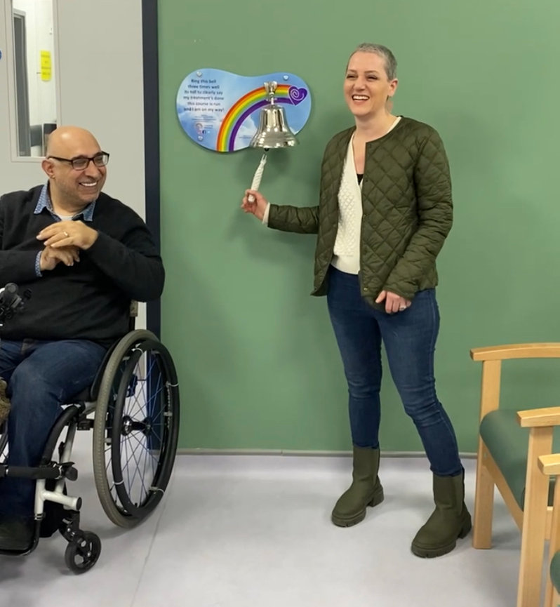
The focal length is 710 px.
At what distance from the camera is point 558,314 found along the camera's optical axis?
236 cm

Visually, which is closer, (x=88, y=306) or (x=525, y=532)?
(x=525, y=532)

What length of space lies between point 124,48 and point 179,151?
375 millimetres

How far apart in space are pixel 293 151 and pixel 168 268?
0.56 m

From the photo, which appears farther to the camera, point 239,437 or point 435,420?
point 239,437

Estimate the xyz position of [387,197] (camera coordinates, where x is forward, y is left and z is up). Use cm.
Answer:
(186, -28, 28)

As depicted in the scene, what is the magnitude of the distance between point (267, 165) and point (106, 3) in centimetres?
73

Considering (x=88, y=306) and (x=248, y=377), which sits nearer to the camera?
(x=88, y=306)

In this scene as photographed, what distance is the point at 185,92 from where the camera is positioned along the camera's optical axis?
2238 mm

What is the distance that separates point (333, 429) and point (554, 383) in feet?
2.48

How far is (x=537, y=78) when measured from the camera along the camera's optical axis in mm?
2207

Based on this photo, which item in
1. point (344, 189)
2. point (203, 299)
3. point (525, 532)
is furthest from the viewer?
point (203, 299)

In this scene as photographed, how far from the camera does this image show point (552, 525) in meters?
1.43

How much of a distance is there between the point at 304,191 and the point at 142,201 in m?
0.61

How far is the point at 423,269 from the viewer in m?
1.85

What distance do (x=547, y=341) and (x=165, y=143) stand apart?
141 cm

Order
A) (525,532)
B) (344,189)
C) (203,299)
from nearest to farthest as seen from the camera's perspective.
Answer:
(525,532) → (344,189) → (203,299)

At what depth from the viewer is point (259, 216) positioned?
7.14 ft

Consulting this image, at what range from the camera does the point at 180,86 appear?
2.24 m

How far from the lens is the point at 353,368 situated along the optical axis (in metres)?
2.12

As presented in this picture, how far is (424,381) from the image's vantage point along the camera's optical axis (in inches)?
76.8

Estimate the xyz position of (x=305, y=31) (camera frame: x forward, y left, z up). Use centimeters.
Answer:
(221, -8, 84)

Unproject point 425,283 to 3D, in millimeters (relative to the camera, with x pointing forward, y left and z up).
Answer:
(1899, -388, 52)
